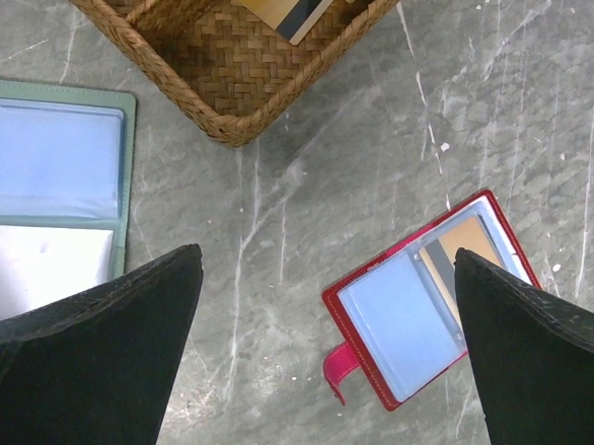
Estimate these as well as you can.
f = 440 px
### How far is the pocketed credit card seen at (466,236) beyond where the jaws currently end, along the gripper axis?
4.5 inches

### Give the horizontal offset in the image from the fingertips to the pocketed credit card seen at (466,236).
right by 3.9 inches

